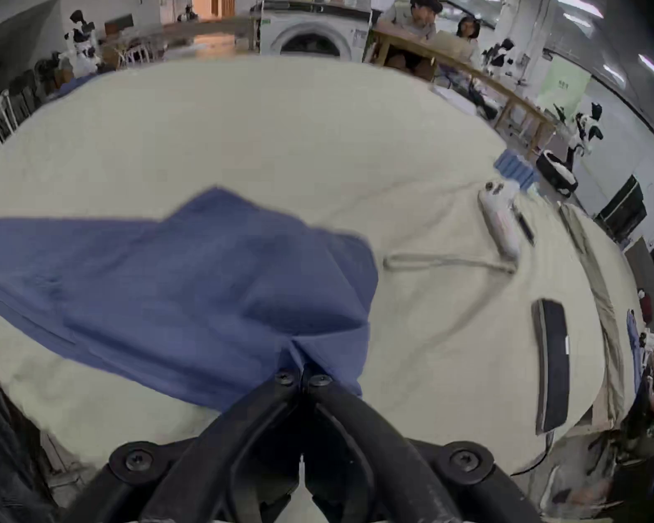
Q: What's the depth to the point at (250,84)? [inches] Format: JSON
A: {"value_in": 15.4}
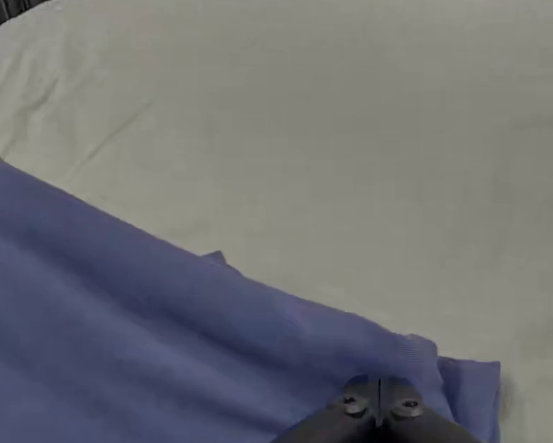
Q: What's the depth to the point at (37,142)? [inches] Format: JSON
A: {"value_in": 11.6}
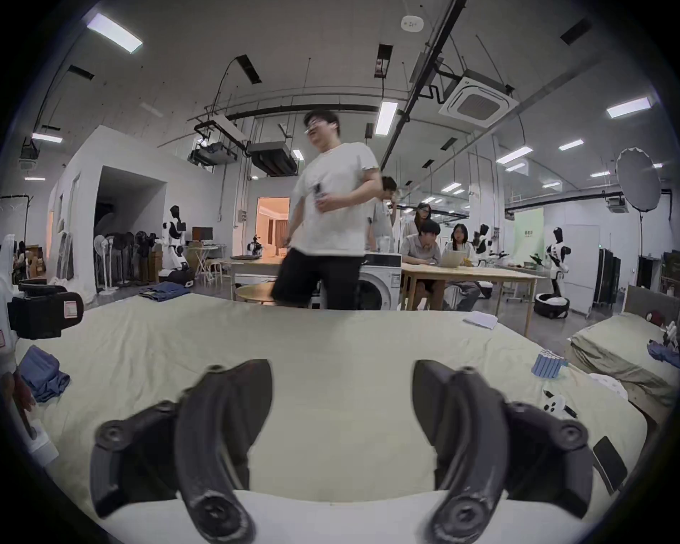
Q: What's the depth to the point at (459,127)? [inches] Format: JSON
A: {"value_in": 191.8}
